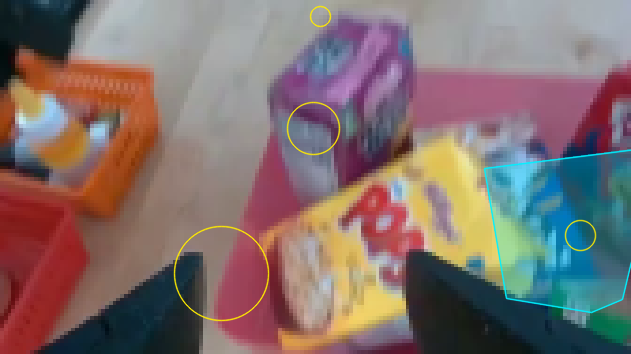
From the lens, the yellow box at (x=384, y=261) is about 9.5 inches away.
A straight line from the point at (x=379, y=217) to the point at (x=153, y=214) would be 7.1 inches long.
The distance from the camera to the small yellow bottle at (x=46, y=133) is 11.2 inches.
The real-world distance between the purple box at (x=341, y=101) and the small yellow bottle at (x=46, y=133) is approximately 7.3 inches.
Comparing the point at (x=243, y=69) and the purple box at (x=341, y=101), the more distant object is the point at (x=243, y=69).
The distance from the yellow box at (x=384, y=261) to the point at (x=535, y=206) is 3.8 inches.
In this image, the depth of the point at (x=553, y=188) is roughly 11.2 inches.
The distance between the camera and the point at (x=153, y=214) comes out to 13.8 inches.
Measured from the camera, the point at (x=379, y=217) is 9.9 inches away.
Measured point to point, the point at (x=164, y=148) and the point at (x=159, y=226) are 2.8 inches apart.
